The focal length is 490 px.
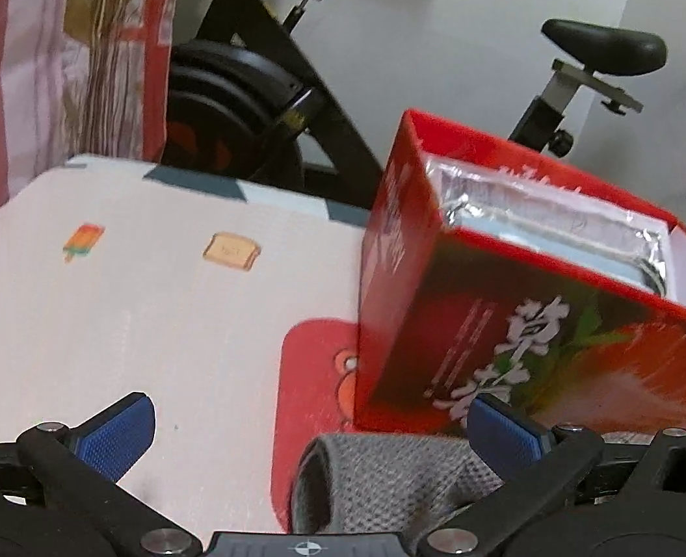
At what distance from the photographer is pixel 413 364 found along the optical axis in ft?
0.757

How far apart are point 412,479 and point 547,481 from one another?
11.8 centimetres

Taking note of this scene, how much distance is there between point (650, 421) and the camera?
24.4 centimetres

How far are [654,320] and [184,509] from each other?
0.241 meters

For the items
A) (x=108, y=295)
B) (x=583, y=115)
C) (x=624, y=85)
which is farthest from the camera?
(x=583, y=115)

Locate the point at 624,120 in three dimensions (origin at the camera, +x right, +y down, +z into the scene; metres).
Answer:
(0.634, -0.350, 0.915)

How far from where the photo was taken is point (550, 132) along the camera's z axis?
0.814m

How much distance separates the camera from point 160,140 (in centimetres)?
68.8

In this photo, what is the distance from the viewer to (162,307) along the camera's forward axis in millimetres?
295

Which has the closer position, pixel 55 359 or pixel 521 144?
pixel 55 359

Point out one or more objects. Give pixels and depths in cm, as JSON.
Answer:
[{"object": "cartoon-print tablecloth", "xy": [110, 300], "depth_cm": 28.5}]

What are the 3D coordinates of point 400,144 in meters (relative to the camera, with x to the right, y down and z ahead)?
(0.042, -0.096, 0.340)

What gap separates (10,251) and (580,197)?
46.1cm

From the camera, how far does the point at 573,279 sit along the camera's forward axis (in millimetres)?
200

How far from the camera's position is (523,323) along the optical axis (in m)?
0.214

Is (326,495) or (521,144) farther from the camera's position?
(521,144)

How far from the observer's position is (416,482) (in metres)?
0.183

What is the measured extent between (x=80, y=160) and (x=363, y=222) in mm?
299
